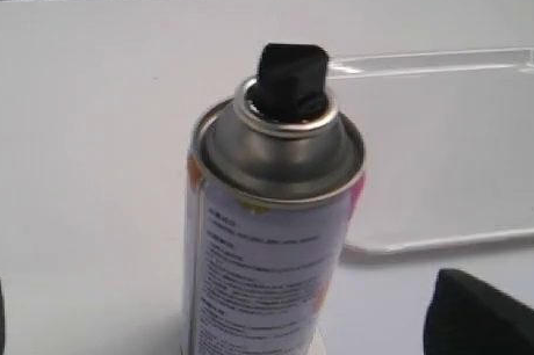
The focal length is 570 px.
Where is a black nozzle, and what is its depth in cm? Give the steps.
Pixel: (289, 95)
Opposite edges: (287, 44), (287, 122)
Apparent span = 122 − 44 = 78 px
True span ≈ 2.3 cm
Distance = focal length × true span / apparent span = 570 × 2.3 / 78 = 16.8 cm
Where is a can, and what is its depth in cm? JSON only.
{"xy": [276, 159], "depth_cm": 17.4}
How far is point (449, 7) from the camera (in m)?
0.546
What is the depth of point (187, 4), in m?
0.529
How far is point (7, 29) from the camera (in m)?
0.477
